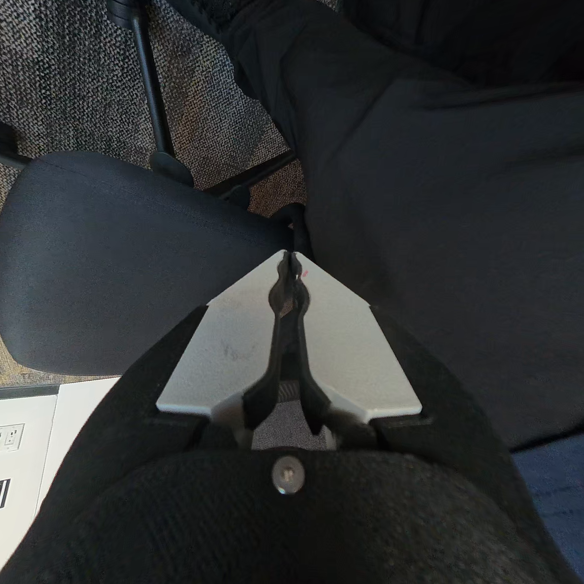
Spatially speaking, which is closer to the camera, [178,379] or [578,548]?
[178,379]

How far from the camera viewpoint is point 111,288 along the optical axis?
1.248ft

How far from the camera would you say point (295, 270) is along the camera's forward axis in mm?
123

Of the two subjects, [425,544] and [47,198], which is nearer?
[425,544]

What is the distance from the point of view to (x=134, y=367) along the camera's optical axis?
7.5 centimetres

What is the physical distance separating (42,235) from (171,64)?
1.576ft

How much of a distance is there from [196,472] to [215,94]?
0.77 meters

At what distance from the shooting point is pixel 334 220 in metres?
0.22

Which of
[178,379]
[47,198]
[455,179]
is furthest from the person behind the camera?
[47,198]

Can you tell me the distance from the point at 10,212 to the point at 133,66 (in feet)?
1.47

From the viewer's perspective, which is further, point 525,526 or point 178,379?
point 178,379

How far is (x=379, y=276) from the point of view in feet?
0.62

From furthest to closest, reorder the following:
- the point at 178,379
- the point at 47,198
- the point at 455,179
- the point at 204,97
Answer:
the point at 204,97 → the point at 47,198 → the point at 455,179 → the point at 178,379

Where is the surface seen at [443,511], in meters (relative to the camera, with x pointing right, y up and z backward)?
(0.025, -0.036, -0.047)

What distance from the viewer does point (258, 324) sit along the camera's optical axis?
3.48 inches

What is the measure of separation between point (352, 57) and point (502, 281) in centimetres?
24.6

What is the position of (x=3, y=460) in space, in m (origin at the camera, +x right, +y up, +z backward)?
(-1.462, -0.847, -1.445)

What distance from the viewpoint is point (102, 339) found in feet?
1.54

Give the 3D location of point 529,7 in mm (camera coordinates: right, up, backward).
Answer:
(201, 242, -226)

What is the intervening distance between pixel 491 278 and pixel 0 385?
2.24 meters

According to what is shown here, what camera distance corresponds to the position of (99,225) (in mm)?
304

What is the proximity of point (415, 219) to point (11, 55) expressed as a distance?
77.5cm

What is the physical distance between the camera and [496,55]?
0.816 feet
